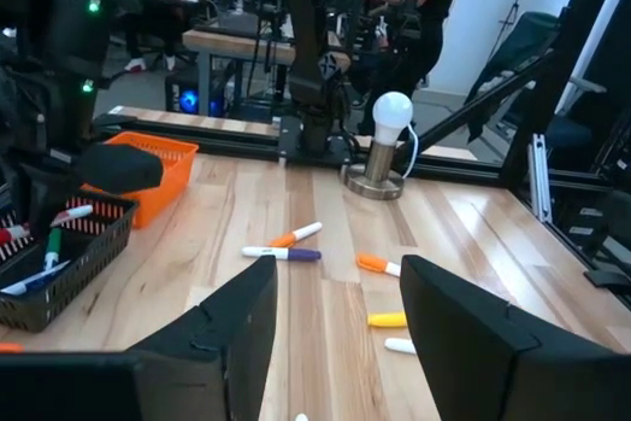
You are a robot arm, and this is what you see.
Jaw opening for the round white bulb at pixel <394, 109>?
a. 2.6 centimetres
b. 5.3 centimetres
b
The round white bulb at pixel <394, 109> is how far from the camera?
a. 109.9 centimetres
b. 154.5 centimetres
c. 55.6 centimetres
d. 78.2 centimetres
c
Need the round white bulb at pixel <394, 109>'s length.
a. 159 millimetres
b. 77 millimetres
b
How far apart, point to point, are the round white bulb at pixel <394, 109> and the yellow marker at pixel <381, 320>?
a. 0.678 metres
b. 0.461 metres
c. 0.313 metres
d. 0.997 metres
c
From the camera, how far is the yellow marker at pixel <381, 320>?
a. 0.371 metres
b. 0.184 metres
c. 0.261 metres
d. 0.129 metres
a
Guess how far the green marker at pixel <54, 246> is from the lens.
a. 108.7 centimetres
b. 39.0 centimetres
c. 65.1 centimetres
b
